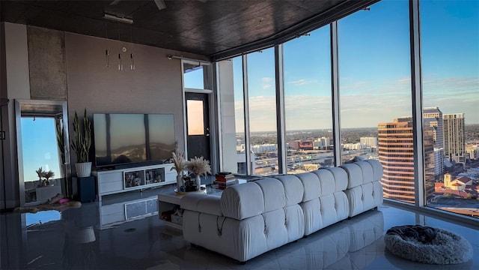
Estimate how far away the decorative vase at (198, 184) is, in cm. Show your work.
Edge pixels: (197, 175), (198, 190)
True size: about 20.7 cm
Size in pixels = sqrt((198 - 197)^2 + (190 - 175)^2) = 15 px
Focal length: about 320 px
Depth = focal length * true size / size in pixels = 320 * 20.7 / 15 = 441.6 cm
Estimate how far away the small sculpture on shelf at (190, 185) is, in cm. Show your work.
Edge pixels: (189, 176), (189, 192)
True size: about 20.9 cm
Size in pixels = 192 - 176 = 16 px
Depth = focal length * true size / size in pixels = 320 * 20.9 / 16 = 418.0 cm
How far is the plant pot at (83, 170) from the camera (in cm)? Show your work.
Edge pixels: (75, 169), (91, 169)
True size: about 29.5 cm
Size in pixels = 91 - 75 = 16 px
Depth = focal length * true size / size in pixels = 320 * 29.5 / 16 = 590.0 cm
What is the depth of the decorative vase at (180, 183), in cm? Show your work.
Edge pixels: (179, 174), (180, 191)
True size: about 22.7 cm
Size in pixels = sqrt((180 - 179)^2 + (191 - 174)^2) = 17 px
Depth = focal length * true size / size in pixels = 320 * 22.7 / 17 = 427.3 cm
